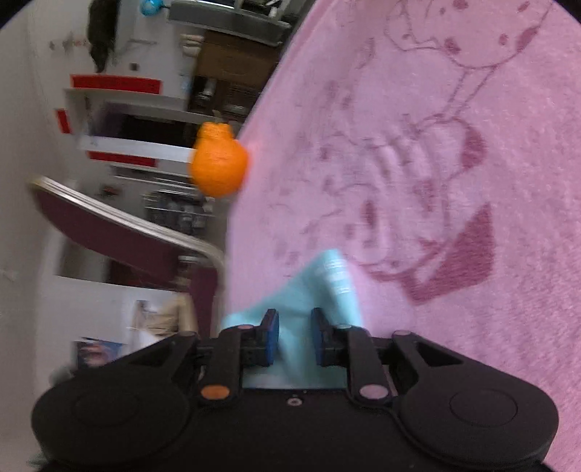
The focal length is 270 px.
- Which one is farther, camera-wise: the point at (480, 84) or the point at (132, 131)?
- The point at (132, 131).
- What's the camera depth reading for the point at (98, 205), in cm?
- 41.6 centimeters.
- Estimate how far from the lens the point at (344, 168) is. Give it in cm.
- 16.7 centimeters.
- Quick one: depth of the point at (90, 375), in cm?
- 5.1 centimeters.
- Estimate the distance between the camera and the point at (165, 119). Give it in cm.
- 304.4 centimeters.
